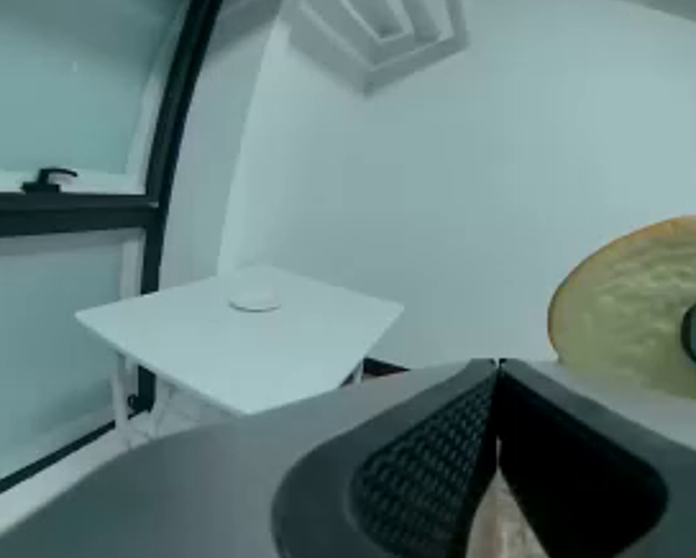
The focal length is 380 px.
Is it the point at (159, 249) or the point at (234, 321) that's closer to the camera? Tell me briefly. Should be the point at (234, 321).
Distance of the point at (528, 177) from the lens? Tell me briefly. 1.76 meters.
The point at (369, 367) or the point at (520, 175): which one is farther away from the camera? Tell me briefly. Looks like the point at (369, 367).
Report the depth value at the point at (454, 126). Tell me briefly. Roughly 1.85 meters from the viewpoint.
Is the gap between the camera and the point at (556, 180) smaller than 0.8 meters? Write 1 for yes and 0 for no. 0
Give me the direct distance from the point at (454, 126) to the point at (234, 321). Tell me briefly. Around 1.43 meters.
